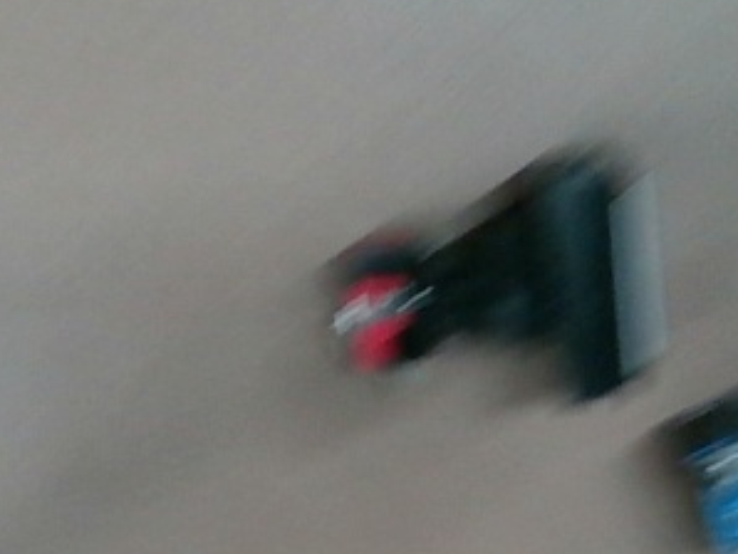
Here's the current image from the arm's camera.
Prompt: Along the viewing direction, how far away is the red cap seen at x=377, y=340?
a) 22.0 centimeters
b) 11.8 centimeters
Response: a)

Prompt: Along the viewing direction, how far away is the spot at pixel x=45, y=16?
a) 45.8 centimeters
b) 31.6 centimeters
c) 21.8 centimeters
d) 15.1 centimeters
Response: c)

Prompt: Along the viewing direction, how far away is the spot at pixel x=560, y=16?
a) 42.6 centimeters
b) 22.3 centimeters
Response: b)

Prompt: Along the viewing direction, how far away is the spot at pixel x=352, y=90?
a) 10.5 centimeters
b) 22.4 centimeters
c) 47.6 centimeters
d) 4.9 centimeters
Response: b)

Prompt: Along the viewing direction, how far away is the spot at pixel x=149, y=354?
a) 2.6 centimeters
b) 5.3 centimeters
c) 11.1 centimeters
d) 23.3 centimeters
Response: d)

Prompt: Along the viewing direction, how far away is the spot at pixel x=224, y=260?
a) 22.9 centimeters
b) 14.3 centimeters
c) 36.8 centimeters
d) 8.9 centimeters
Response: a)

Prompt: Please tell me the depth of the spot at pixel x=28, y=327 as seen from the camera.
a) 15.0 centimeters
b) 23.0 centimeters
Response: b)

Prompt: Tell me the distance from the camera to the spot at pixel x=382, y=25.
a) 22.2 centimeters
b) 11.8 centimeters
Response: a)

